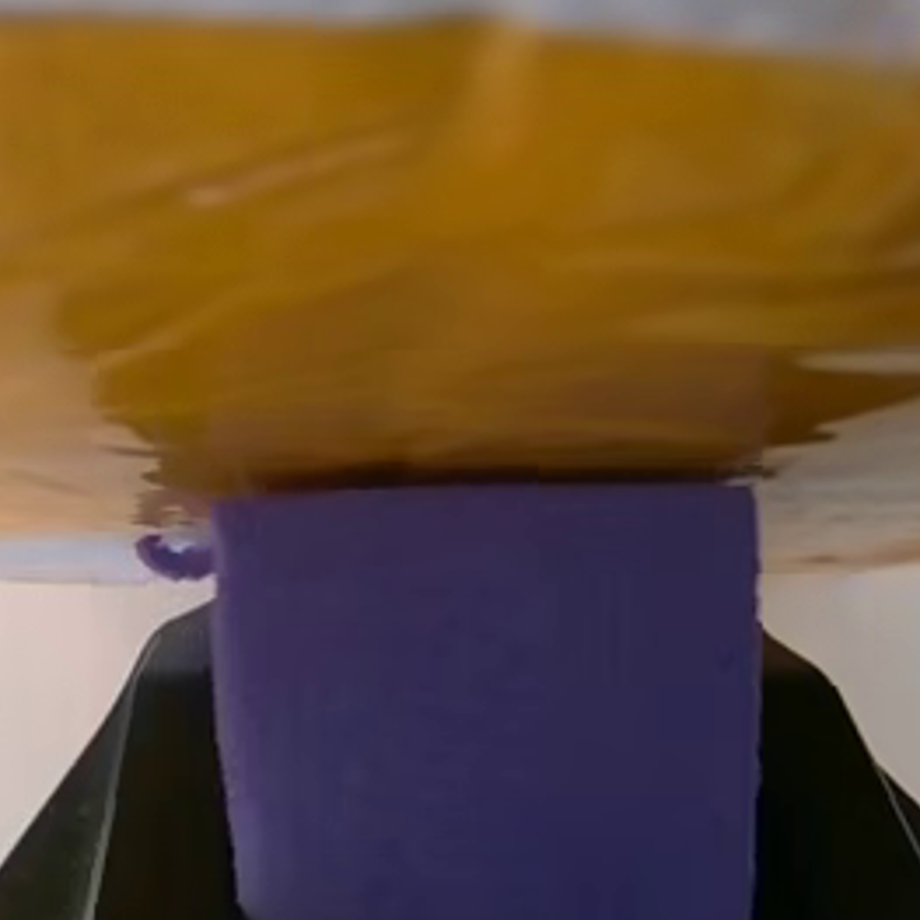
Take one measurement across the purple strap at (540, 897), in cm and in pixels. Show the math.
True span ~ 2.3 cm
Opposite edges: (243, 897), (750, 897)
Apparent span = 750 - 243 = 507 px
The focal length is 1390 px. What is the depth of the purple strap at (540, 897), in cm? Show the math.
Distance = focal length * true span / apparent span = 1390 * 2.3 / 507 = 6.3 cm
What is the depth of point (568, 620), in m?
0.061
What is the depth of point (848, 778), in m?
0.069
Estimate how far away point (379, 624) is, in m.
0.061
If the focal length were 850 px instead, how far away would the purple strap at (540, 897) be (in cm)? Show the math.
Distance = focal length * true span / apparent span = 850 * 2.3 / 507 = 3.9 cm
